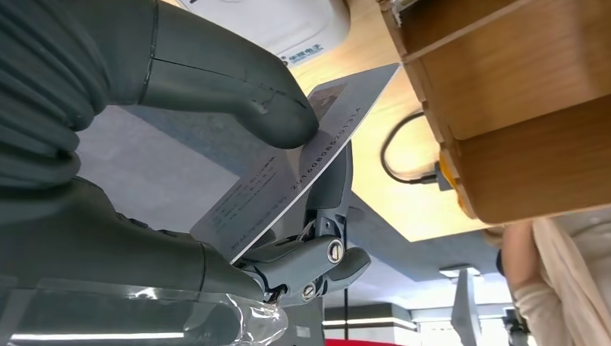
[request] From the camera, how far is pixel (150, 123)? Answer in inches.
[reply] 63.0 inches
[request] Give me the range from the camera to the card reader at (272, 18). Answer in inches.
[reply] 8.1 inches
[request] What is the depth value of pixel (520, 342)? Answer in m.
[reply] 1.536 meters
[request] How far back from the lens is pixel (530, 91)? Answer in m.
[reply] 0.198 meters
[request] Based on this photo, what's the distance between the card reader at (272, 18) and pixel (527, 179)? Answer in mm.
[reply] 183 millimeters
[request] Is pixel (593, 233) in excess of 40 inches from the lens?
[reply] no
